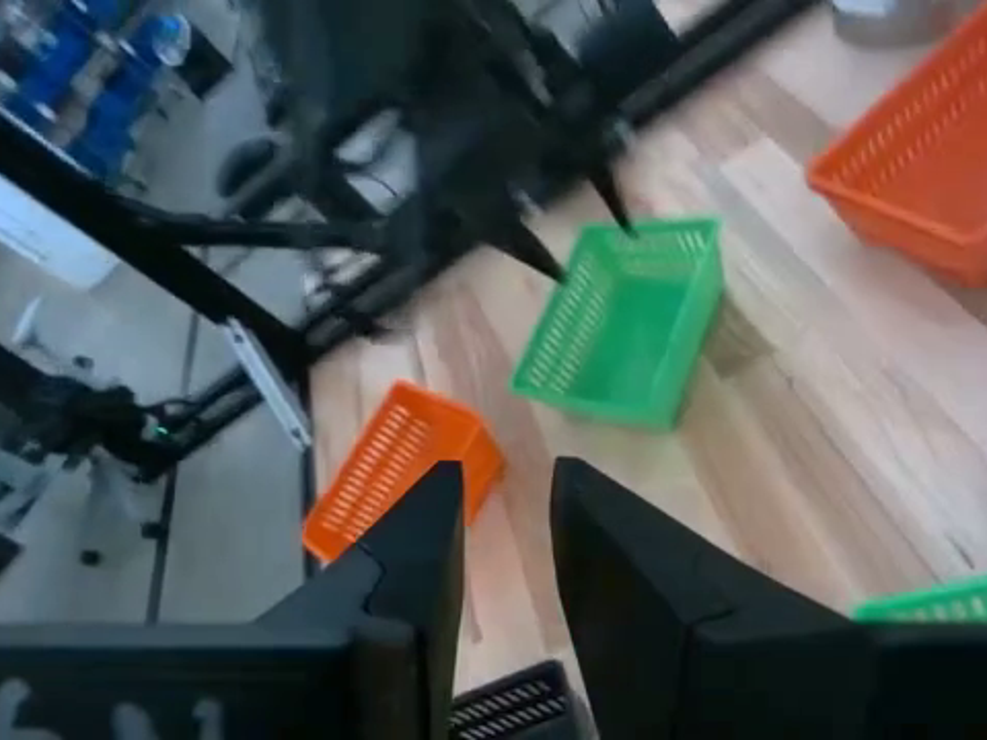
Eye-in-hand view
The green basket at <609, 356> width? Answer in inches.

About 4.6 inches

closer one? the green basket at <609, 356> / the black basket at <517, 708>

The black basket

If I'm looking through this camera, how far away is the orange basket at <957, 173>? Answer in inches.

About 16.3 inches

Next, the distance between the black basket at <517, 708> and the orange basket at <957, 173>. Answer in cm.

About 42.6 centimetres

